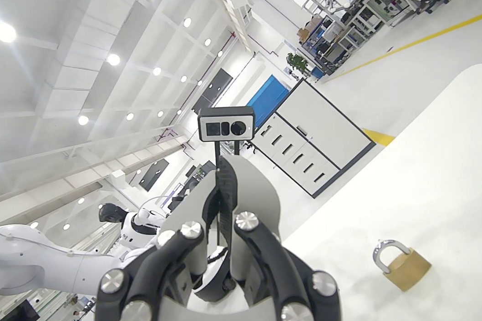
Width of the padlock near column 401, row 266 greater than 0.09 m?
No.
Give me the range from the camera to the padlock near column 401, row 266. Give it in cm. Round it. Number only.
23
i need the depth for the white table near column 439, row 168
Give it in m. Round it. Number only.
0.30
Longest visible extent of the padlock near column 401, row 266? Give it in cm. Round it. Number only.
6
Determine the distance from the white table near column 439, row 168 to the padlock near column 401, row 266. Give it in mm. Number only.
181
